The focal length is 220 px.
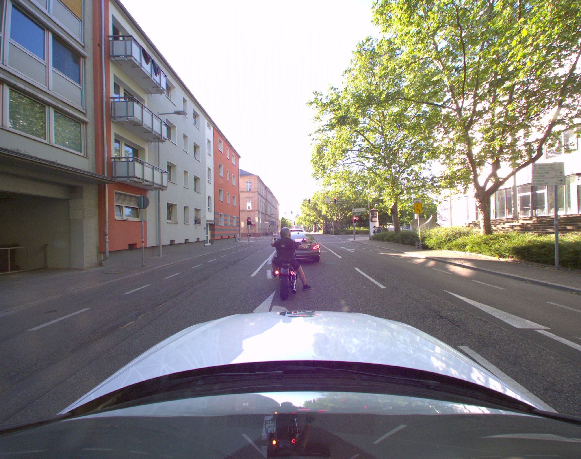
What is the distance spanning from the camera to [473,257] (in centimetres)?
1015

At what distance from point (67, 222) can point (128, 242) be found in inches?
93.9

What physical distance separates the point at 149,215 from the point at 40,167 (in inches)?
230

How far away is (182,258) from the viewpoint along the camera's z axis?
12302 mm

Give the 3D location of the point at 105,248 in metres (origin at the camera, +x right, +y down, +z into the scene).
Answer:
(-8.24, 0.89, 9.50)

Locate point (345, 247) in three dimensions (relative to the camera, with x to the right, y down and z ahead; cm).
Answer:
(416, 158, 1789)

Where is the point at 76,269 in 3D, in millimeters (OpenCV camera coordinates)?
(-8703, 1633, 8682)

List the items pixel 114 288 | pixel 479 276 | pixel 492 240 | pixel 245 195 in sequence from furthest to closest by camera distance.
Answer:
1. pixel 245 195
2. pixel 492 240
3. pixel 479 276
4. pixel 114 288

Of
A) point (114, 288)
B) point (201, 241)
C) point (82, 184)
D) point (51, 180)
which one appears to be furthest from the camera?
point (201, 241)

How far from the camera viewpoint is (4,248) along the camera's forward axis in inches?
305

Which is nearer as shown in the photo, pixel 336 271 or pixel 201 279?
pixel 201 279

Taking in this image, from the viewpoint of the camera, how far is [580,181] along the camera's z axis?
55.8ft

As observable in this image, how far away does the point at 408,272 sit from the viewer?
7.49m

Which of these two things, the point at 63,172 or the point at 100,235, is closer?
the point at 63,172

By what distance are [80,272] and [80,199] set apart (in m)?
2.96

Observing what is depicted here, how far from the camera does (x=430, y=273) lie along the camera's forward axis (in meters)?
7.45

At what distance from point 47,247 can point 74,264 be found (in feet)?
4.76

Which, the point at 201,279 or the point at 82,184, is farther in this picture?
the point at 82,184

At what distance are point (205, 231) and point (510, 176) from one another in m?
21.1

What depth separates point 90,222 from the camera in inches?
360

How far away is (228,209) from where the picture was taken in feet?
88.5

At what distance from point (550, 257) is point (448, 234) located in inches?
223

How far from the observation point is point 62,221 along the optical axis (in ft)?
29.8
